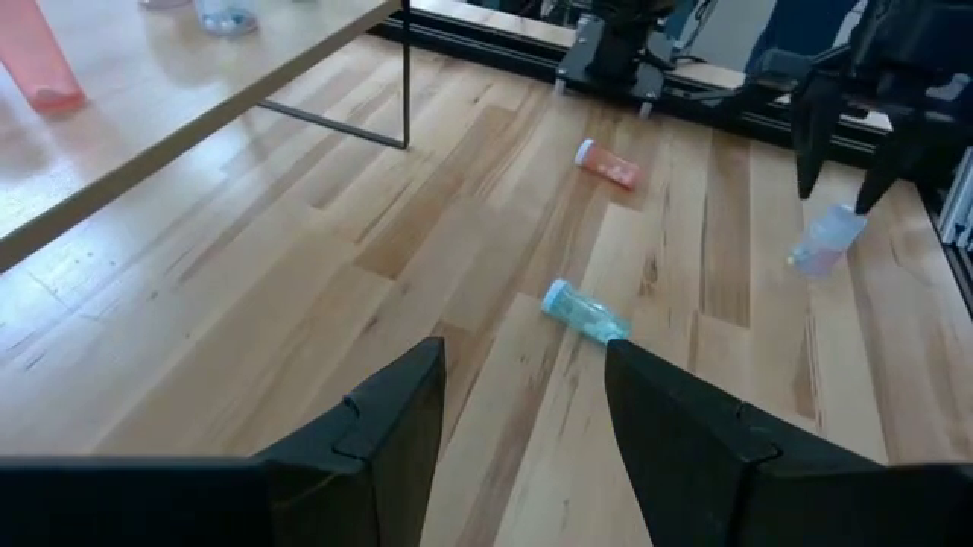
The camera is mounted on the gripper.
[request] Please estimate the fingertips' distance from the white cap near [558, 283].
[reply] 0.25 m
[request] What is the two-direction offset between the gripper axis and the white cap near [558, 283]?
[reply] Right: 0.04 m, down: 0.07 m
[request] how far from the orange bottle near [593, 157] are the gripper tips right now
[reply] 0.41 m
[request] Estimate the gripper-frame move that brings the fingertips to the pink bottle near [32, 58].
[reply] Left: 0.22 m, up: 0.07 m, forward: 0.15 m
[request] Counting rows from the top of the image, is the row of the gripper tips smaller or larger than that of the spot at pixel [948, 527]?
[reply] Smaller
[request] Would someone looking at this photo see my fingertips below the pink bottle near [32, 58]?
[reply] Yes
